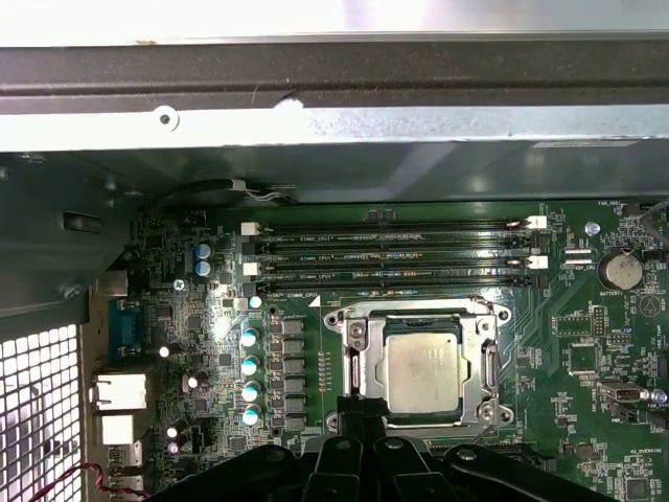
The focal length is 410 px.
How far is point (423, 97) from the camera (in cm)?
7.7
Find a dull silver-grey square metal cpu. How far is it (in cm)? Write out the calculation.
Position in the image: (424, 372)
Endpoints: (418, 332), (424, 414)
Apparent span = √((424 − 418)² + (414 − 332)²) = 82 px
True span ≈ 4.4 cm
Distance = focal length × true span ÷ apparent span = 410 × 4.4 ÷ 82 = 22.0 cm
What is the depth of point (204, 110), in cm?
7.6
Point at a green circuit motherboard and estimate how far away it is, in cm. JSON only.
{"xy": [586, 357], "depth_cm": 22.9}
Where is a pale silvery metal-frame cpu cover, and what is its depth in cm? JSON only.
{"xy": [358, 361], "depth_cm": 22.0}
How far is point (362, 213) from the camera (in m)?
0.225
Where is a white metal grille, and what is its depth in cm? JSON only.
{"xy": [37, 407], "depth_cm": 15.8}
